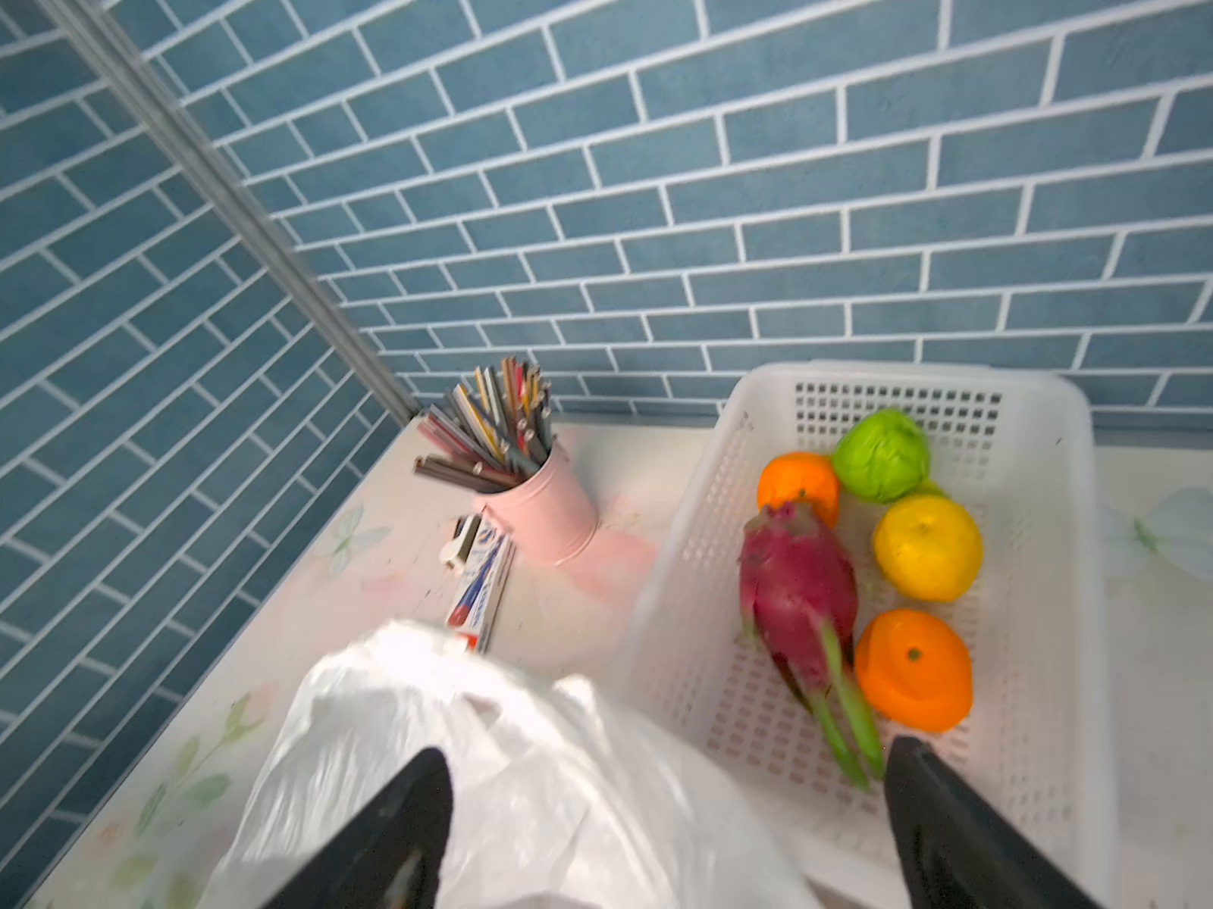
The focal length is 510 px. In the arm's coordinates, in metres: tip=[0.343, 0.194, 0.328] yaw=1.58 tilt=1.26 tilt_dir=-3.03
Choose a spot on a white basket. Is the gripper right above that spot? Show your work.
White basket: pixel (1055, 709)
Going straight down, the gripper lands: below the picture
Gap right in the picture ≈ 0.159 m
Gap up in the picture ≈ 0.082 m
Picture right, in the arm's axes = (cos(yaw), sin(yaw)) = (cos(1.58), sin(1.58)) = (-0.009, 1.000)
Picture up, in the arm's axes = (-sin(yaw), cos(yaw)) = (-1.000, -0.009)
Move = gap right * picture right + gap up * picture up = 0.159 * (-0.009, 1.000) + 0.082 * (-1.000, -0.009) = (-0.083, 0.158) m
Target = tip + move = (0.343, 0.194) + (-0.083, 0.158) = (0.260, 0.352) m
Distance to move = sqrt((-0.083)^2 + 0.158^2) = 0.178 m
Lined up (within 0.02 m)? 0.178 >= 0.02, so no
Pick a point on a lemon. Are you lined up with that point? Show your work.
Lemon: pixel (928, 548)
Going straight down, the gripper lands: below the picture
Gap right in the picture ≈ 0.131 m
Gap up in the picture ≈ 0.193 m
Picture right, in the arm's axes = (cos(yaw), sin(yaw)) = (cos(1.58), sin(1.58)) = (-0.009, 1.000)
Picture up, in the arm's axes = (-sin(yaw), cos(yaw)) = (-1.000, -0.009)
Move = gap right * picture right + gap up * picture up = 0.131 * (-0.009, 1.000) + 0.193 * (-1.000, -0.009) = (-0.194, 0.129) m
Target = tip + move = (0.343, 0.194) + (-0.194, 0.129) = (0.149, 0.323) m
Distance to move = sqrt((-0.194)^2 + 0.129^2) = 0.233 m
Lined up (within 0.02 m)? 0.233 >= 0.02, so no
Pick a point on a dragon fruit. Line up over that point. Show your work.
Dragon fruit: pixel (795, 599)
Going straight down, the gripper lands: below the picture
Gap right in the picture ≈ 0.033 m
Gap up in the picture ≈ 0.164 m
Picture right, in the arm's axes = (cos(yaw), sin(yaw)) = (cos(1.58), sin(1.58)) = (-0.009, 1.000)
Picture up, in the arm's axes = (-sin(yaw), cos(yaw)) = (-1.000, -0.009)
Move = gap right * picture right + gap up * picture up = 0.033 * (-0.009, 1.000) + 0.164 * (-1.000, -0.009) = (-0.164, 0.032) m
Target = tip + move = (0.343, 0.194) + (-0.164, 0.032) = (0.179, 0.226) m
Distance to move = sqrt((-0.164)^2 + 0.032^2) = 0.167 m
Lined up before moving (within 0.02 m)? 0.167 >= 0.02, so no
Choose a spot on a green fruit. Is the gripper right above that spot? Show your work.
Green fruit: pixel (882, 455)
Going straight down, the gripper lands: below the picture
Gap right in the picture ≈ 0.118 m
Gap up in the picture ≈ 0.255 m
Picture right, in the arm's axes = (cos(yaw), sin(yaw)) = (cos(1.58), sin(1.58)) = (-0.009, 1.000)
Picture up, in the arm's axes = (-sin(yaw), cos(yaw)) = (-1.000, -0.009)
Move = gap right * picture right + gap up * picture up = 0.118 * (-0.009, 1.000) + 0.255 * (-1.000, -0.009) = (-0.256, 0.116) m
Target = tip + move = (0.343, 0.194) + (-0.256, 0.116) = (0.087, 0.310) m
Distance to move = sqrt((-0.256)^2 + 0.116^2) = 0.281 m
Lined up (within 0.02 m)? 0.281 >= 0.02, so no
